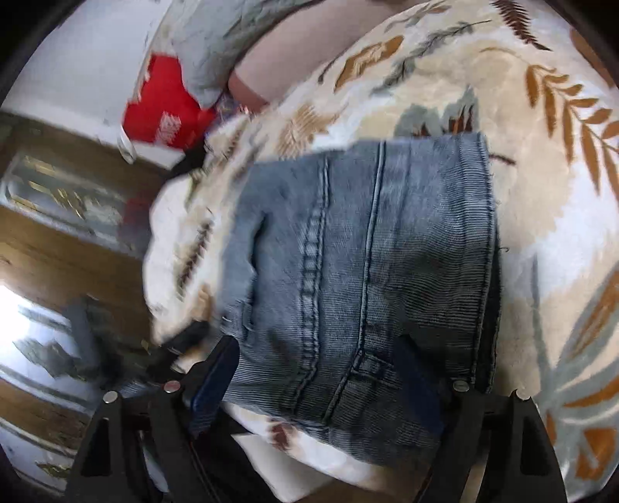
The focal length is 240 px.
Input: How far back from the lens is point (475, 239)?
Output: about 88 mm
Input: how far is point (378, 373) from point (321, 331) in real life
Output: about 39 mm
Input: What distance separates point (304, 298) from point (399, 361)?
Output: about 64 mm
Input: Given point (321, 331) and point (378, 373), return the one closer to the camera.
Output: point (378, 373)
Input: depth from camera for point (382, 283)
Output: about 114 mm
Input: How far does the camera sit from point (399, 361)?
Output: about 92 mm
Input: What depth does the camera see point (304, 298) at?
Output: about 135 mm
